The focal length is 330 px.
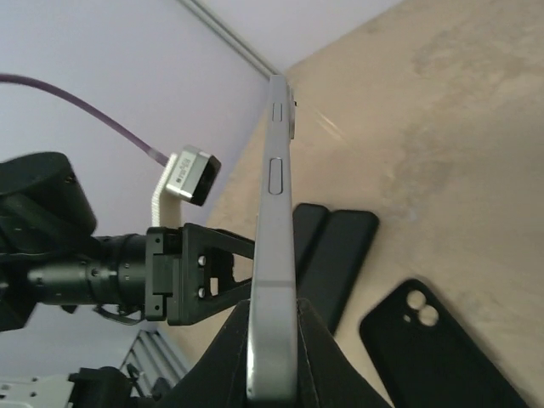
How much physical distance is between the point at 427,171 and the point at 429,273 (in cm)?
11.5

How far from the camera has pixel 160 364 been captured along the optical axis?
59.3 cm

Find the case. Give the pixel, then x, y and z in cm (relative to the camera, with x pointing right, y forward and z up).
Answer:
[433, 348], at (12.5, 25.4, -11.3)

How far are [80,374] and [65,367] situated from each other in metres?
0.339

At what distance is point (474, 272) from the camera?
0.262 m

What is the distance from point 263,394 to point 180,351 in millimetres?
568

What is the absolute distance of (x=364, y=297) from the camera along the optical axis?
0.333 metres

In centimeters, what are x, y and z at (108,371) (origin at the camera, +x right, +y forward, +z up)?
(-21.4, 43.0, -22.0)

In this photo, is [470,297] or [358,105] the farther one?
[358,105]

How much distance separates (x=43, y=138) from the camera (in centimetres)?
65.0

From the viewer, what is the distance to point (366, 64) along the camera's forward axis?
1.871 feet

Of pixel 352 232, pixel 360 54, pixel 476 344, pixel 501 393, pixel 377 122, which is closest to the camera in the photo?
pixel 501 393

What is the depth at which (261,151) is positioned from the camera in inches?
29.03

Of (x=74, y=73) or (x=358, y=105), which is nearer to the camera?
(x=358, y=105)

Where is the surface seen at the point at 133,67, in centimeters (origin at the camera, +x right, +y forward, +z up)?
(-31.2, 73.9, 30.1)

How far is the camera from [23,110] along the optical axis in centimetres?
63.3

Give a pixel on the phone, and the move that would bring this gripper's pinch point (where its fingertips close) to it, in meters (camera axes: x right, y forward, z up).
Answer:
(274, 187), offset (0.000, 0.006, 0.038)

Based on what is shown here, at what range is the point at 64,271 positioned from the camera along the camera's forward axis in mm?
251

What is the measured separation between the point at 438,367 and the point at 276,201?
0.747 ft
